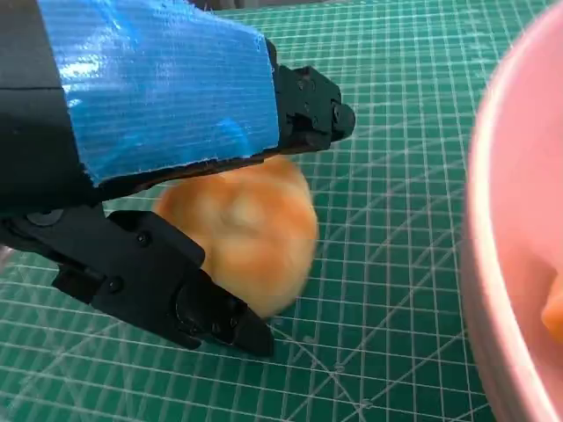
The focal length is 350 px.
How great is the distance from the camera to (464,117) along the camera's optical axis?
19.6cm

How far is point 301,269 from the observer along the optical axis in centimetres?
13.1

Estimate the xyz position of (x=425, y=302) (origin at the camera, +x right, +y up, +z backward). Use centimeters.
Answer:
(6.1, -3.8, -14.5)

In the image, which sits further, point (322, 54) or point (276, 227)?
point (322, 54)

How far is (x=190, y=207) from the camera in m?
0.13

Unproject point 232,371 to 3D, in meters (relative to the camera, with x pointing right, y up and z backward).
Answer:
(-0.020, -0.065, -0.142)

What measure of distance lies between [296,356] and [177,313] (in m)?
0.07

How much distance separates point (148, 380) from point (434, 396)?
115 mm

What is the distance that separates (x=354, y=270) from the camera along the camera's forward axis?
158 millimetres

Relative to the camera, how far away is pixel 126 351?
6.03 inches

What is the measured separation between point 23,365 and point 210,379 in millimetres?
91

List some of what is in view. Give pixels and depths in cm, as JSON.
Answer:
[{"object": "round bread", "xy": [243, 234], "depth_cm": 12.4}]

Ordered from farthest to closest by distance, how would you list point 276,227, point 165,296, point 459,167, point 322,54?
1. point 322,54
2. point 459,167
3. point 276,227
4. point 165,296

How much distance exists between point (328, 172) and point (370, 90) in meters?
0.07

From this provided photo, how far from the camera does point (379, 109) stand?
21.0 centimetres

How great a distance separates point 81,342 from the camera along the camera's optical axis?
15.9 centimetres

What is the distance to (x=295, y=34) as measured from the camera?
26.6 centimetres

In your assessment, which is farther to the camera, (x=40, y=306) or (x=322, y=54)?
(x=322, y=54)
